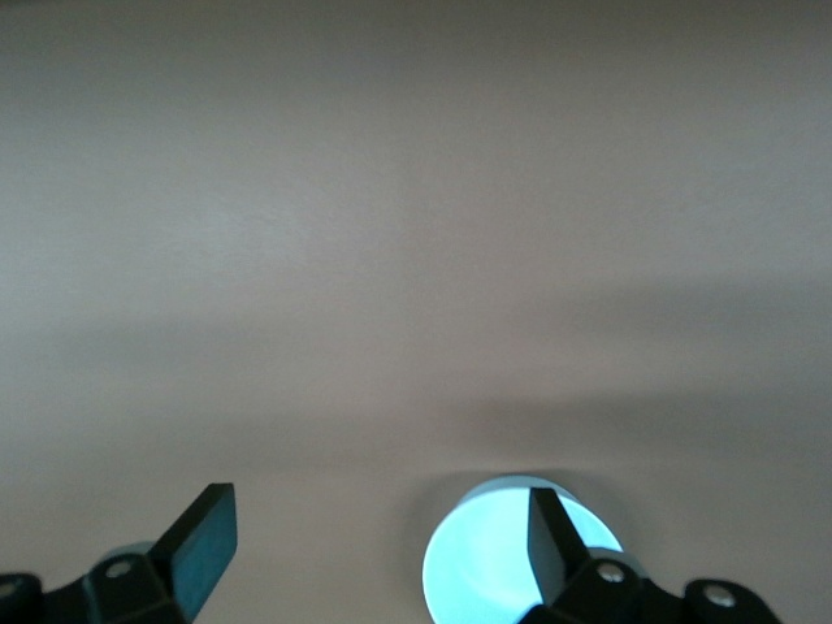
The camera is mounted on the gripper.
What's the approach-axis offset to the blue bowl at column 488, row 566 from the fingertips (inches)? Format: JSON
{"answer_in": 6.3}
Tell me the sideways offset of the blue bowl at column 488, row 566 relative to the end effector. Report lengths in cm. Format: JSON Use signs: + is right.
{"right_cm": 5.9}
